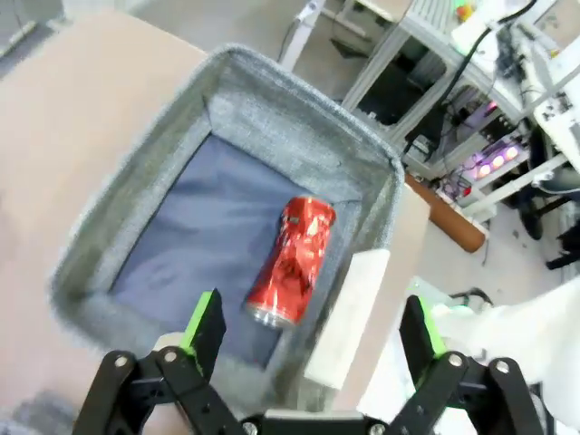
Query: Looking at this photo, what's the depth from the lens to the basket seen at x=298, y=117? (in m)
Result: 0.356
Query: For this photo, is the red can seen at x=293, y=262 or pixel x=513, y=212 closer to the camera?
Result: red can seen at x=293, y=262
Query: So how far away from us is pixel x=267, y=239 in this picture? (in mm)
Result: 384
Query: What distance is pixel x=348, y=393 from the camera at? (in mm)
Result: 378
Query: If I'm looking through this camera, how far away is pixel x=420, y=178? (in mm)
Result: 1334
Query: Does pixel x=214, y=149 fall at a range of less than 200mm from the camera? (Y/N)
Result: N
